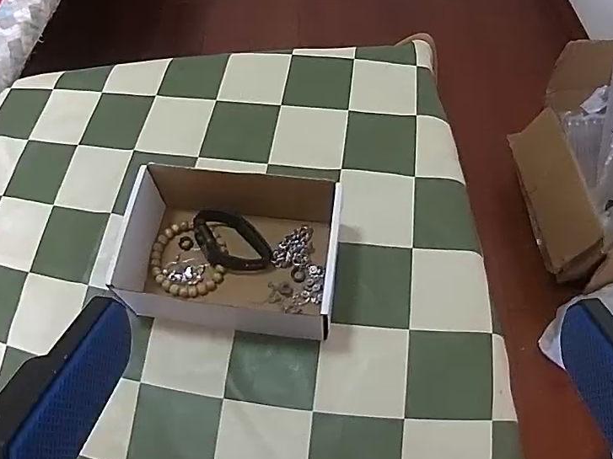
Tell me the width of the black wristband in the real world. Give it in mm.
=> 64 mm
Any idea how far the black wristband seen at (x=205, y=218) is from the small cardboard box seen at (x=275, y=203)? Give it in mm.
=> 69 mm
